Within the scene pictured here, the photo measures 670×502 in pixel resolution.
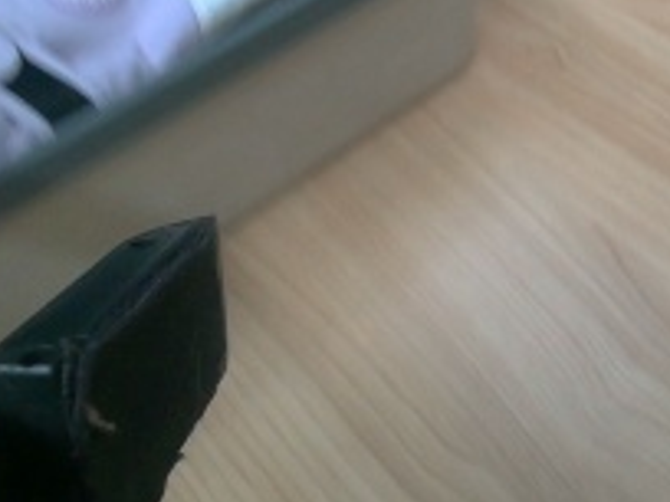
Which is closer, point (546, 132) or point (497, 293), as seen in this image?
point (497, 293)

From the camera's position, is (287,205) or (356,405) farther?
(287,205)

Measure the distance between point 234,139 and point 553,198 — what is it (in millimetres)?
122

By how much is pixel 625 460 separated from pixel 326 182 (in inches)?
6.10

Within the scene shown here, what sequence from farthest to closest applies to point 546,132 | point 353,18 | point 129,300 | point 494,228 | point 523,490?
point 546,132 → point 494,228 → point 353,18 → point 523,490 → point 129,300

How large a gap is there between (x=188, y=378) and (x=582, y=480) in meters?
0.170

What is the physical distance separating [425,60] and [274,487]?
0.171 meters

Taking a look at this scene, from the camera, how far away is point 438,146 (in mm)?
294

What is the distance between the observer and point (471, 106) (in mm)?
303

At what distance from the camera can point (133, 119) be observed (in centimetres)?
21.5

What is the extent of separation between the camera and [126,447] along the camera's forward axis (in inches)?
2.90

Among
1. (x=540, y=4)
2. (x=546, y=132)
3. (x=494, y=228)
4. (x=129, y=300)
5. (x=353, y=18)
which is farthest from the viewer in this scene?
(x=540, y=4)

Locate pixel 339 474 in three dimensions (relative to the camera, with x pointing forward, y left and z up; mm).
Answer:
(232, -2, -71)

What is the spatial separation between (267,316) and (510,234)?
0.095m

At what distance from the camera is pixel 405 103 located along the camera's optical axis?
0.987 ft

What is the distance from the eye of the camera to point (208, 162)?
25.1 cm

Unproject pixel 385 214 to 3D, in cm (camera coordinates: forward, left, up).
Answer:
(28.1, -2.1, 1.4)

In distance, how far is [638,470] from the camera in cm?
21.3

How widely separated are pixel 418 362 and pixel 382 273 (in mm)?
38

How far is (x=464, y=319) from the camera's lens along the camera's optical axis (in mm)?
252

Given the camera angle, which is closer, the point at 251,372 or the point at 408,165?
the point at 251,372

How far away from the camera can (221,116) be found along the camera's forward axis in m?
0.240

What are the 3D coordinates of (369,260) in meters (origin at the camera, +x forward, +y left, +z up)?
(0.271, -0.014, -0.004)
